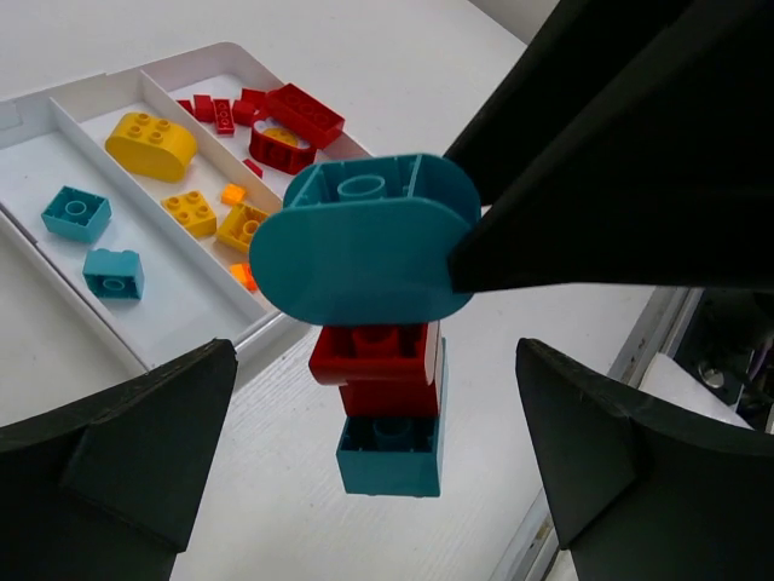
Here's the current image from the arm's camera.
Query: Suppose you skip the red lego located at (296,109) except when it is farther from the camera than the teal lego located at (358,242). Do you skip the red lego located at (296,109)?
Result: no
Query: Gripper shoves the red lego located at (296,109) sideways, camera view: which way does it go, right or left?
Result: left
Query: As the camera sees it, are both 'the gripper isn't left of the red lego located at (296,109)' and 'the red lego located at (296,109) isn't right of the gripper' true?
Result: yes
